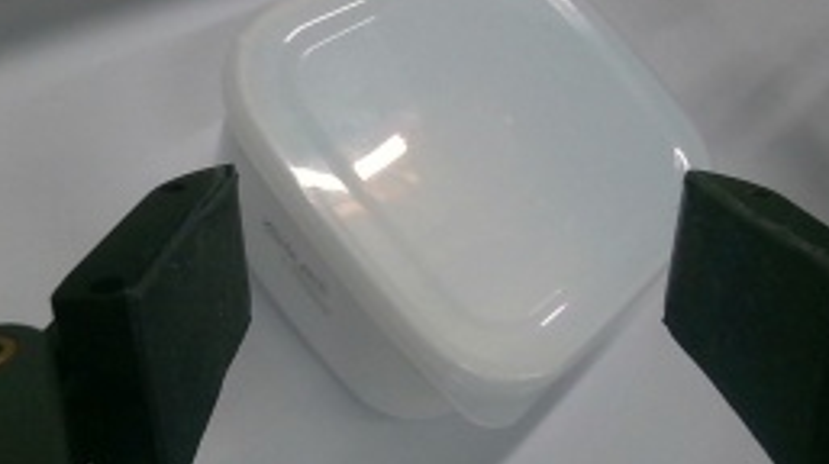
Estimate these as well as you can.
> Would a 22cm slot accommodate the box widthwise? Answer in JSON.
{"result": true}
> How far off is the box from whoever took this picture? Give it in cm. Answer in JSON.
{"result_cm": 17.3}
